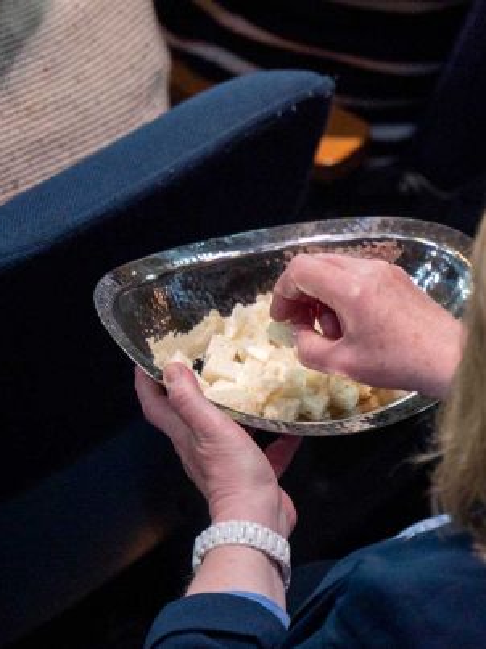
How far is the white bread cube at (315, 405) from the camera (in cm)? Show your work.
Opposite edges: (315, 393), (315, 421)
Real size ~ 1.9 cm
Apparent size = 421 - 393 = 28 px
Focal length ~ 3200 px
Distance = focal length * real size / apparent size = 3200 * 1.9 / 28 = 217.1 cm
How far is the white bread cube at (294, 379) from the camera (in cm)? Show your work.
Opposite edges: (299, 364), (299, 397)
Real size ~ 2.2 cm
Apparent size = 397 - 364 = 33 px
Distance = focal length * real size / apparent size = 3200 * 2.2 / 33 = 213.3 cm
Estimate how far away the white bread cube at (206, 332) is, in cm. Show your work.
Opposite edges: (222, 314), (189, 358)
Real size ~ 3.8 cm
Apparent size = sqrt((222 - 189)**2 + (358 - 314)**2) = 55 px
Distance = focal length * real size / apparent size = 3200 * 3.8 / 55 = 221.1 cm
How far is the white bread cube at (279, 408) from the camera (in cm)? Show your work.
Opposite edges: (263, 409), (299, 409)
Real size ~ 2.4 cm
Apparent size = 299 - 263 = 36 px
Distance = focal length * real size / apparent size = 3200 * 2.4 / 36 = 213.3 cm
